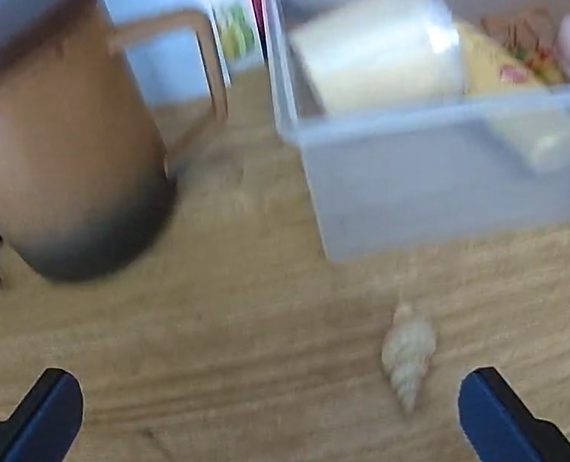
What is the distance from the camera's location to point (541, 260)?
0.166 metres

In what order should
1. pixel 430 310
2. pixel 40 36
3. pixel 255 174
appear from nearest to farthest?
pixel 40 36 → pixel 430 310 → pixel 255 174

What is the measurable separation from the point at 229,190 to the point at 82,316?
0.287 feet

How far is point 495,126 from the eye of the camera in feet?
0.402

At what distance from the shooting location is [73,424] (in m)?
0.093

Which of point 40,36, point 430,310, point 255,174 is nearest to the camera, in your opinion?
point 40,36

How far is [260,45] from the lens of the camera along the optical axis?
0.862 feet

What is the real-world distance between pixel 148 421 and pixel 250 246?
0.082 m

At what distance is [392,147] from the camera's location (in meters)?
0.128

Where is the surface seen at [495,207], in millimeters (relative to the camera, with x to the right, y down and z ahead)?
(78, -9, 158)

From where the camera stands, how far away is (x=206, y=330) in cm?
17.1

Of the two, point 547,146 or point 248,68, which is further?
point 248,68

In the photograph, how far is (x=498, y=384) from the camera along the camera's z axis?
9.3 centimetres

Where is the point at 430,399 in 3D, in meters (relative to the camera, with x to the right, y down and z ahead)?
(0.049, 0.055, 0.140)

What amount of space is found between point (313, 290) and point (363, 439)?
0.061 metres

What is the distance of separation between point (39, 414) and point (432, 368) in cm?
12.3

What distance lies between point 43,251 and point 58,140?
5.3cm

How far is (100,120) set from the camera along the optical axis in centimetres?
14.8

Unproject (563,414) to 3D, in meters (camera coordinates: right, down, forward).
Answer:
(0.093, 0.059, 0.124)

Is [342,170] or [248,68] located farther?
[248,68]

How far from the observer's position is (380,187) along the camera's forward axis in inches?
5.61

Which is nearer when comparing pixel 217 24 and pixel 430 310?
pixel 430 310

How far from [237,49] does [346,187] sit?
15.8 cm
